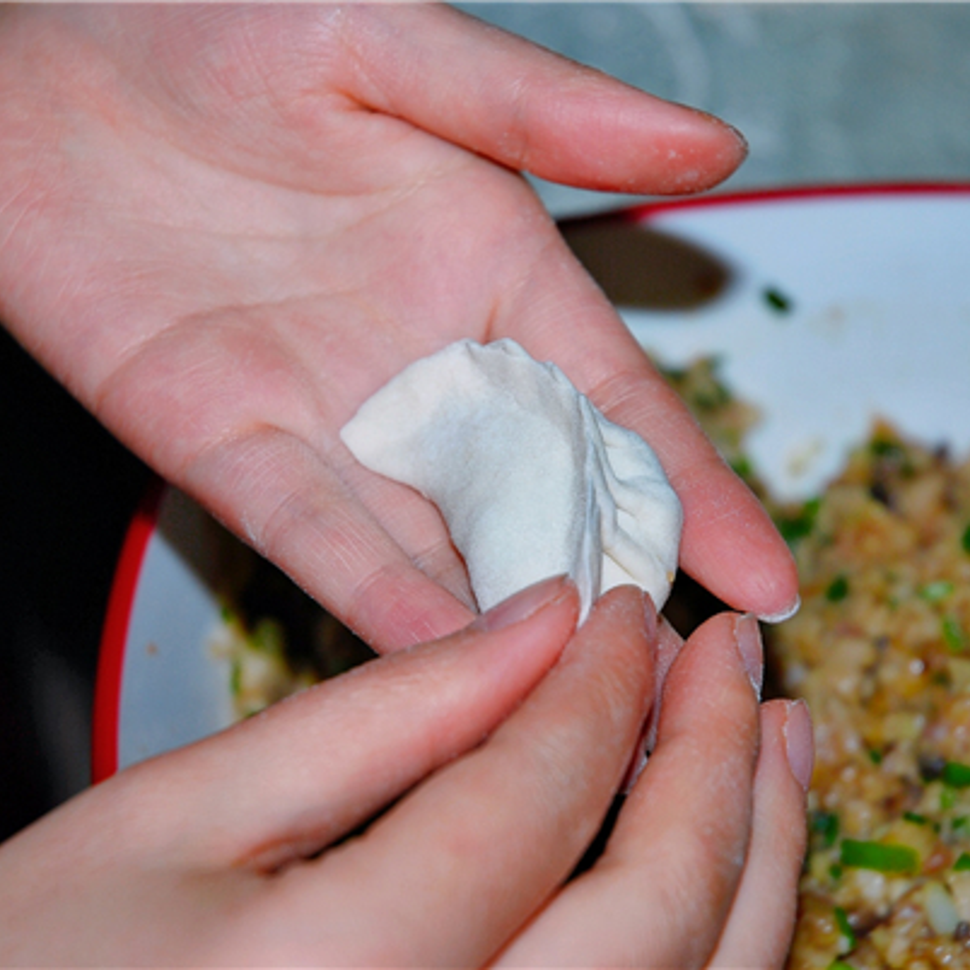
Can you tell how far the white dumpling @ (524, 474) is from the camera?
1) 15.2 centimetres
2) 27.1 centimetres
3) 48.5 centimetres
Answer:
2
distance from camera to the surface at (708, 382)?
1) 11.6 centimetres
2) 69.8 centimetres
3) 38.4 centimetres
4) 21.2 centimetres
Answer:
3
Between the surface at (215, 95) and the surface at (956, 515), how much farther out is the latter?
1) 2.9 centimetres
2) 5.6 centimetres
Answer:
2
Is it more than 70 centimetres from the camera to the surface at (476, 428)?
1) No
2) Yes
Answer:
1
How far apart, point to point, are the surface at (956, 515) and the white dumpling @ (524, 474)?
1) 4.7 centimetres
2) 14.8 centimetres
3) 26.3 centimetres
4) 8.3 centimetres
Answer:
2
